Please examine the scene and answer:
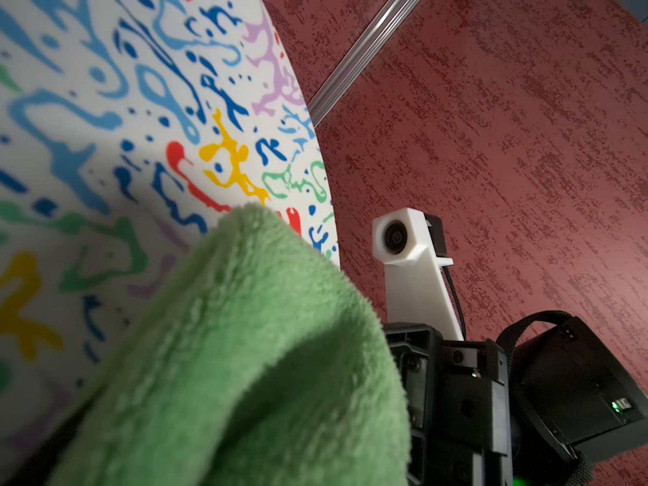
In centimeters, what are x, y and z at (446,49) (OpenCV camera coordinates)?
(24.5, -35.9, 51.9)

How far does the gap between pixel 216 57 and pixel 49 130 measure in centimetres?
5.6

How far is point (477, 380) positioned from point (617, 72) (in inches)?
23.46

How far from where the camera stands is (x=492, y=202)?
1.669 ft

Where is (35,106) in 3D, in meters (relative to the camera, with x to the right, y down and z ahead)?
(-0.066, -0.029, 0.067)

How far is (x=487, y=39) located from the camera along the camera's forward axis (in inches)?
19.11

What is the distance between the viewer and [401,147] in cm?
57.7

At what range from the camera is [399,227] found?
0.578 feet

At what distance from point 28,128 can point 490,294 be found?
24.61 inches

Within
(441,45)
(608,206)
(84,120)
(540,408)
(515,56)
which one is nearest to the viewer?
(84,120)

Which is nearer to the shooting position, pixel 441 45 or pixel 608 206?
pixel 608 206

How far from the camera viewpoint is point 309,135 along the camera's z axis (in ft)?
0.43

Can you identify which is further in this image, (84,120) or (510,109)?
(510,109)

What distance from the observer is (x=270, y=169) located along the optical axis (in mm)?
116

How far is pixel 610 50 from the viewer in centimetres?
40.8

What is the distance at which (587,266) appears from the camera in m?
0.45

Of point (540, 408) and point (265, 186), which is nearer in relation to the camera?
point (265, 186)

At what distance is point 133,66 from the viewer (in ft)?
0.25

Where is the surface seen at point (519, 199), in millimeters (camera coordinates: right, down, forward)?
(373, -78, 488)

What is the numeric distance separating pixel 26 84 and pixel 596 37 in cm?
68.9

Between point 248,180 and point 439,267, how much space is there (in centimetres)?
13.3

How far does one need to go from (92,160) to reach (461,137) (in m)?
0.59

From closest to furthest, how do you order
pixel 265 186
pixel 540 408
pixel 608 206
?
pixel 265 186 → pixel 540 408 → pixel 608 206
